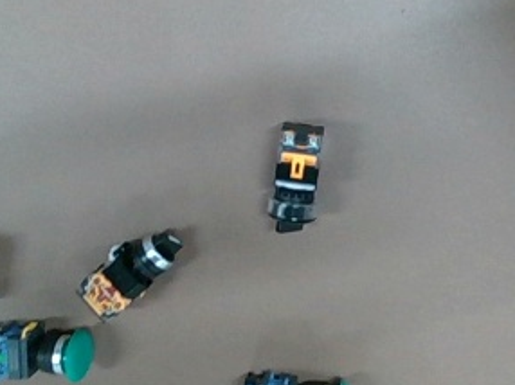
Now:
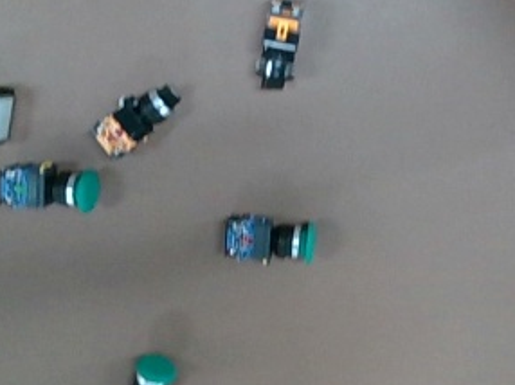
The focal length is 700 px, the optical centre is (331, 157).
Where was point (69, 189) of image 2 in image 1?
[56, 356]
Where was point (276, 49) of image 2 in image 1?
[291, 189]
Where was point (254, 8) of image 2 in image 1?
[264, 134]
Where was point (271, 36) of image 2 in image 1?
[284, 174]
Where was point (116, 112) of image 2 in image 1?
[105, 267]
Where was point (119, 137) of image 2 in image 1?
[111, 296]
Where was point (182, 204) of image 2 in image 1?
[190, 362]
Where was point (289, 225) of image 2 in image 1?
[317, 384]
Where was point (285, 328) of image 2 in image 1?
out of view
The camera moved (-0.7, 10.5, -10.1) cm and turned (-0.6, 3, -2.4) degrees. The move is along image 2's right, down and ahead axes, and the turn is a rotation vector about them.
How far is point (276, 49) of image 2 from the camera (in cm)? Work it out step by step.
Same point in image 1: (291, 189)
Lens distortion: small
With the camera's turn undone = (291, 189) rotated by (0.6, -3, 2.4) degrees = (253, 179)
Disparity in y = 179 - 49 = 130 px
Pixels from centre = 179 - 157 = 22 px
Depth = (focal length · move down - pixels from centre · move ahead) / disparity = (700 · 10.5 - 22 · (-10.1)) / 130 = (7350 - (-222.2)) / 130 = 7572.2 / 130 = 58.2 cm
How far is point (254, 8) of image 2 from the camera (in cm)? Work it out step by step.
Same point in image 1: (264, 134)
Lens distortion: small
With the camera's turn undone = (264, 134) rotated by (0.6, -3, 2.4) degrees = (228, 123)
Disparity in y = 123 - 8 = 115 px
Pixels from centre = 123 - 157 = -34 px
Depth = (focal length · move down - pixels from centre · move ahead) / disparity = (700 · 10.5 - (-34) · (-10.1)) / 115 = (7350 - 343.4) / 115 = 7006.6 / 115 = 60.9 cm
